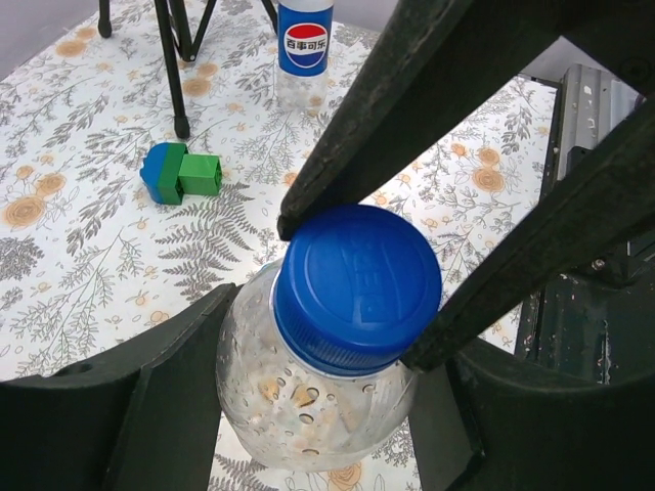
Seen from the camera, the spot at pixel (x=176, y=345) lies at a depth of 9.1 centimetres.
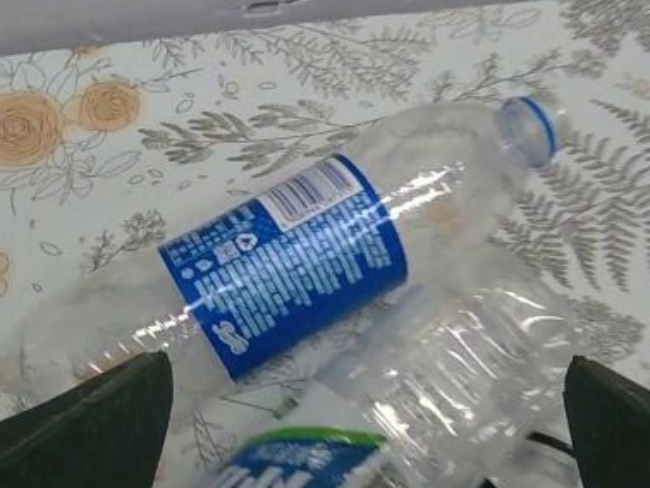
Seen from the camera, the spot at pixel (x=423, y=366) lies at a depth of 22.9 centimetres.
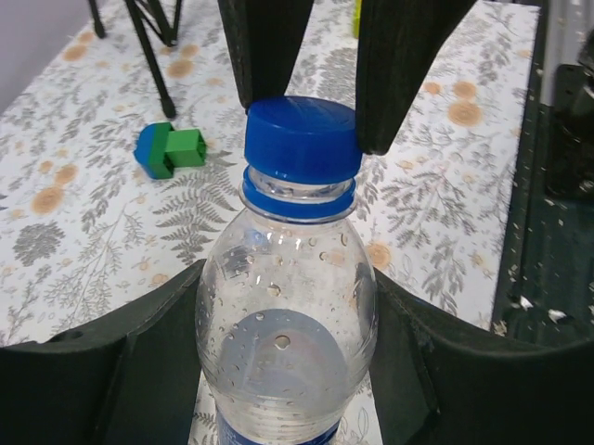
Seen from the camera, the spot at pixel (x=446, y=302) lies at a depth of 34.2 centimetres.
